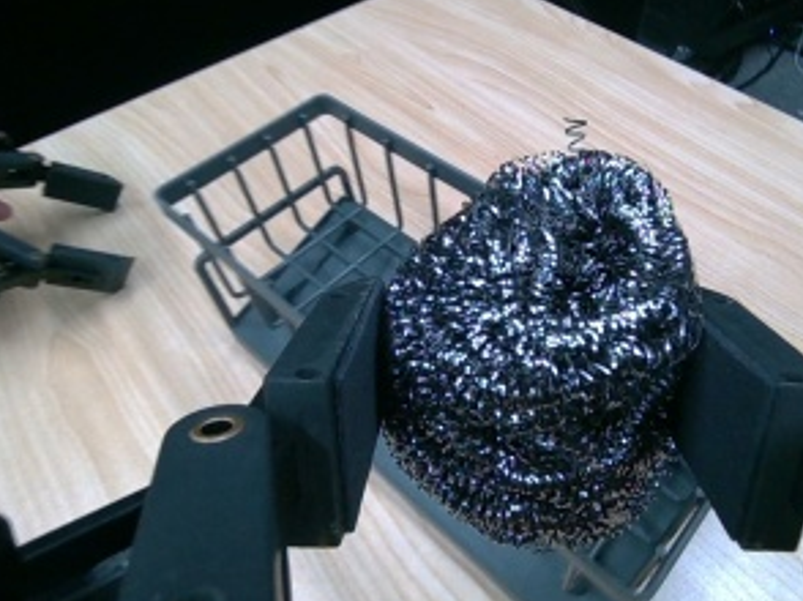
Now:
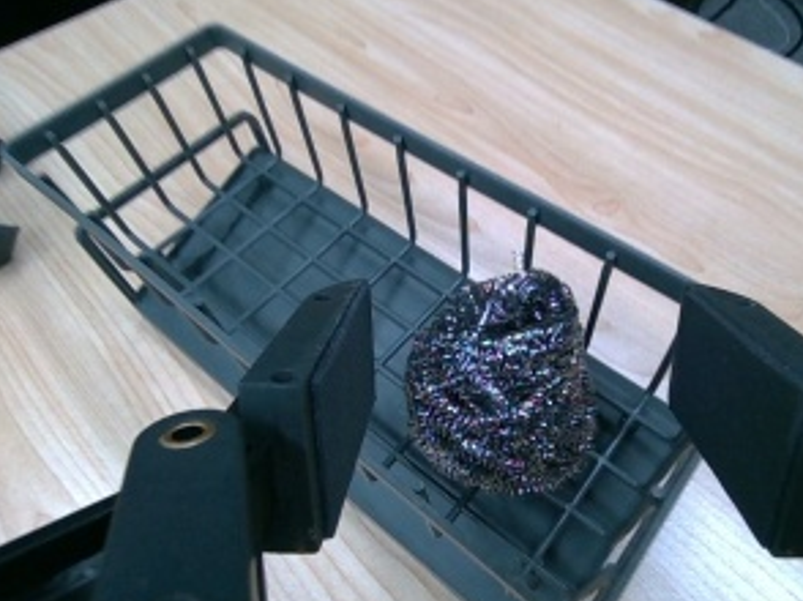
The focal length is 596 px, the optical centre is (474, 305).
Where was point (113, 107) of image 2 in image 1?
[239, 161]
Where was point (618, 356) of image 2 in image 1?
hidden
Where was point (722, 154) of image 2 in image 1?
[758, 213]
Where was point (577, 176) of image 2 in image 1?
hidden
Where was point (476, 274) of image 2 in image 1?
hidden
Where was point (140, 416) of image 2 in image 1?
hidden
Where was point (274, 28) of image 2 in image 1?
[352, 91]
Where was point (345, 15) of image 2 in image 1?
[415, 80]
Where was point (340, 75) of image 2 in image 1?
[410, 133]
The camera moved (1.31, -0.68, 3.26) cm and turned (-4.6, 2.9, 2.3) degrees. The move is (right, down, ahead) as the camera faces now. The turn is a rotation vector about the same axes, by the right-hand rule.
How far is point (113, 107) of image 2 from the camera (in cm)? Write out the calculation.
Match in image 1: (239, 161)
Lens distortion: small
Corrected for the turn = (239, 161) rotated by (4.6, -2.9, -2.3) degrees = (191, 116)
Shift in x = 191 - 113 = 78 px
Pixels from centre = 191 - 474 = -283 px
Depth = (focal length * move right - pixels from centre * move ahead) / shift = (596 * 1.31 - (-283) * 3.26) / 78 = (780.76 - (-922.58)) / 78 = 1703.34 / 78 = 21.8 cm
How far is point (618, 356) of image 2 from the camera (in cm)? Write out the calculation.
Match in image 1: hidden, so can't triangulate
Depth by eye ≈ 26.5 cm
